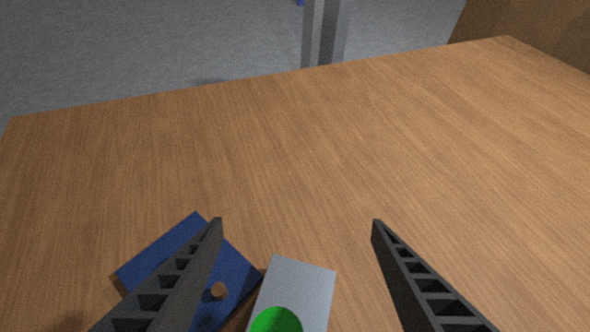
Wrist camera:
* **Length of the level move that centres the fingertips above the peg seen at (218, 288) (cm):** 6 centimeters
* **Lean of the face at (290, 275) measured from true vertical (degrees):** 90 degrees
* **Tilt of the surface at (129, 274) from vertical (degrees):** 90 degrees
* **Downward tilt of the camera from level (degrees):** 49 degrees
